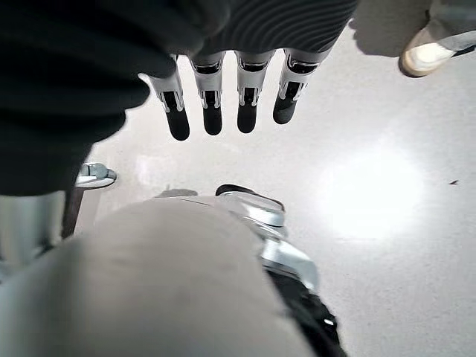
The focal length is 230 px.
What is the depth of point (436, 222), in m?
0.51
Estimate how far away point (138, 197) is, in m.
0.76
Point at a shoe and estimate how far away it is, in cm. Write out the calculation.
Pixel: (424, 56)
Opposite edges: (408, 44), (437, 68)
Size in the image = sqrt((437 - 408)^2 + (68 - 44)^2) = 38 px
Actual size: about 8.8 cm
Depth = focal length * actual size / size in the image = 230 * 8.8 / 38 = 53.3 cm
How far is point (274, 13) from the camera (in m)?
0.07
